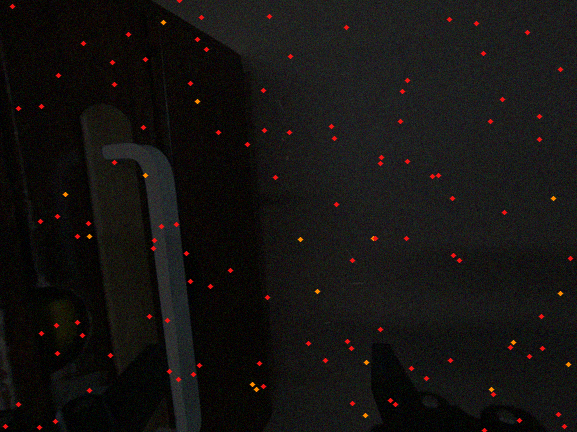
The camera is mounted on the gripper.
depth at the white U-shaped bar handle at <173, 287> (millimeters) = 164
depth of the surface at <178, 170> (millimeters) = 221
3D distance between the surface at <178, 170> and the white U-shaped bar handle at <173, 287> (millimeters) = 86
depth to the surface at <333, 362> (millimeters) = 312
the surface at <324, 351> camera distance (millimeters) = 314
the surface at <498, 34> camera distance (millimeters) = 234
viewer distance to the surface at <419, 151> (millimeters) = 262
